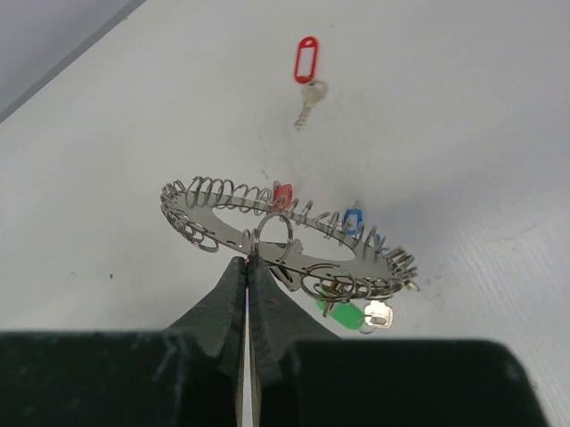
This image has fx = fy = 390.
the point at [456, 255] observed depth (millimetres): 339
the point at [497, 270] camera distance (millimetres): 328
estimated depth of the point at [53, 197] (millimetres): 535
